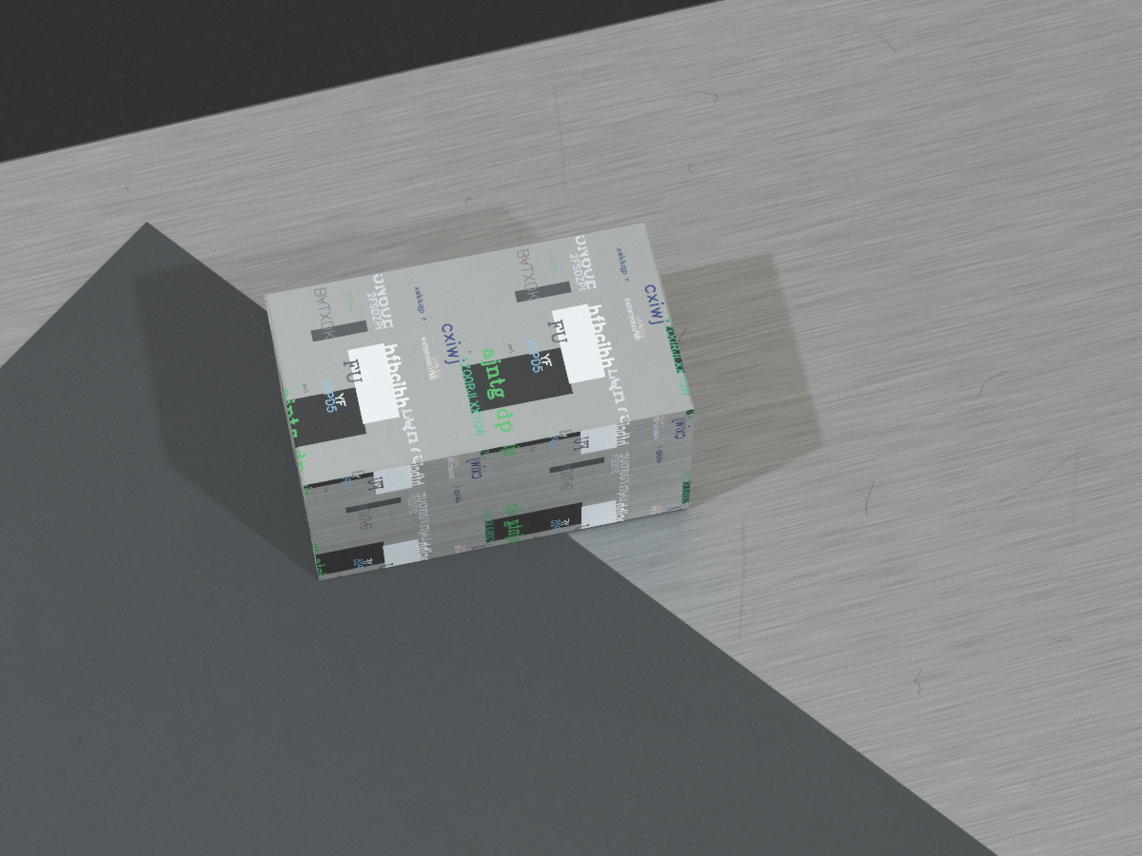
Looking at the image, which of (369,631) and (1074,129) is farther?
(1074,129)

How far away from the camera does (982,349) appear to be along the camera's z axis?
3.938 ft

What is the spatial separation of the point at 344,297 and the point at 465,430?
61 millimetres

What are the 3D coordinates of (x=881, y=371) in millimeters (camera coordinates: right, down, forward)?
(104, -19, 1197)

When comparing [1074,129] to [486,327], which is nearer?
[486,327]

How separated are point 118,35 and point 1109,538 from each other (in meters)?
1.209

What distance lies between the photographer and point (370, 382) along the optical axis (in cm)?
111.2

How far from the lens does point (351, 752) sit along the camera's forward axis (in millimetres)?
1136

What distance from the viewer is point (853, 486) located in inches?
46.38

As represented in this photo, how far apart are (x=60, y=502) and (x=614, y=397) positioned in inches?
7.74

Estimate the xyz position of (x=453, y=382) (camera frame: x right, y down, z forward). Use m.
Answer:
(-0.037, -0.014, 1.111)

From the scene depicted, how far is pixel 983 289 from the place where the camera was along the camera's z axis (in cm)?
121.1

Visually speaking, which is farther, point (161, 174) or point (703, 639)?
point (161, 174)

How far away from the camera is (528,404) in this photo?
1.108m

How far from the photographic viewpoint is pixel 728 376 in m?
1.197

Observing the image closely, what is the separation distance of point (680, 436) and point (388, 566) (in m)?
0.111

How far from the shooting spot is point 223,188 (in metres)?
1.230
